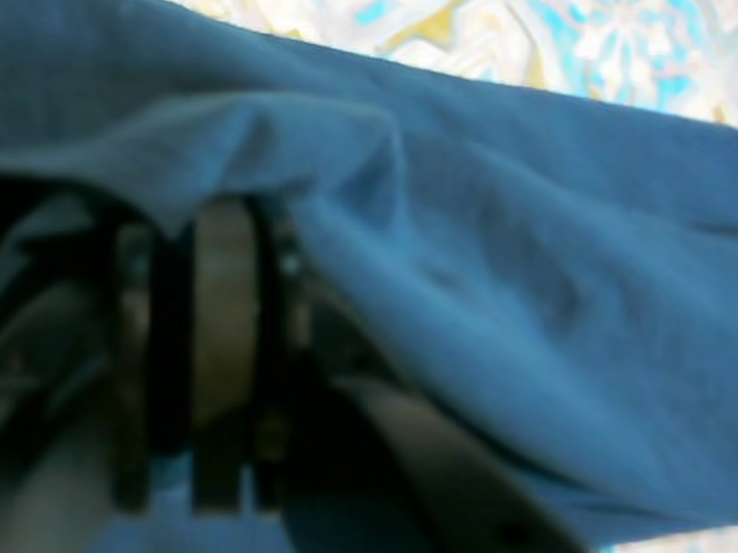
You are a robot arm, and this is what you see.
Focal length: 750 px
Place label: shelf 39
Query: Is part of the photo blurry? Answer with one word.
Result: Yes
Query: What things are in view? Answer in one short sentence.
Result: A piece of blue fabric, a light patterned surface, and some dark, blurry gripper parts are in view.
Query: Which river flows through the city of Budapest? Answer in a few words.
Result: The Danube
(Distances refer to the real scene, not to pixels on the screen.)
Query: So how far is the spot at (99, 66) from the spot at (605, 297)? Tell me briefly.
Result: Approximately 0.171 meters.
Query: The cloth at (618, 271) is how far from the camera? Tell me briefly.
Result: 0.262 meters or so.
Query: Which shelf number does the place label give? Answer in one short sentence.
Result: The label gives shelf 39.
Query: How far is the spot at (99, 66) from me, looking through this camera? Answer in a sentence.
Result: That's 0.175 meters.
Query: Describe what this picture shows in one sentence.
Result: A close-up shows rumpled blue fabric over a light, colourfully patterned surface, with dark, blurry gripper parts at the lower left.
Query: How far into the scene is the spot at (387, 278), counting from the camera? Tell me briefly.
Result: Roughly 0.204 meters.
